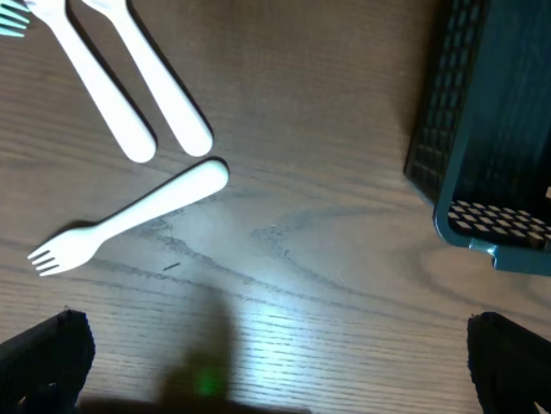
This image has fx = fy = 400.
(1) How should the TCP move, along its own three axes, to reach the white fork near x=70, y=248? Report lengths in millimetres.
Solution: 147mm left, 93mm down, 172mm forward
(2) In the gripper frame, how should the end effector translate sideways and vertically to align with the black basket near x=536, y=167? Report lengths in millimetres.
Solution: 199mm right, 45mm down
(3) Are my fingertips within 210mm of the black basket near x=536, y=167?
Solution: no
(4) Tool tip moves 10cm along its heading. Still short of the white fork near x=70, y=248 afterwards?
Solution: yes
